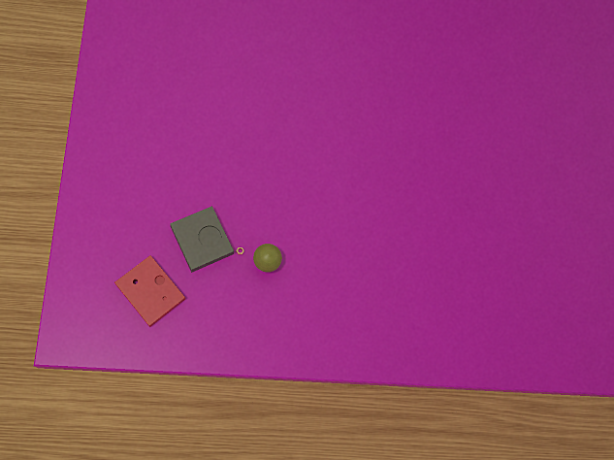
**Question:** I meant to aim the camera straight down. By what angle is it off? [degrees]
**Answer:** 21 degrees

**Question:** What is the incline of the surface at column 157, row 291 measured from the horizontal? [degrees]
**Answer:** 1 degree

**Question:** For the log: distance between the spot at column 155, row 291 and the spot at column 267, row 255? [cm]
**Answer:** 15.9cm

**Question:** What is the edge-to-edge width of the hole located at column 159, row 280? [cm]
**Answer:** 1.4cm

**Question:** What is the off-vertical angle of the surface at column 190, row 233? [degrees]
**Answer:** 90 degrees

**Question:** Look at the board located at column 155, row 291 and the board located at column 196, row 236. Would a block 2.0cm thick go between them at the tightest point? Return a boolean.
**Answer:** true

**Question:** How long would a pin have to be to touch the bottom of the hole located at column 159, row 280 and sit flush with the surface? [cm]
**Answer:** 0.6cm

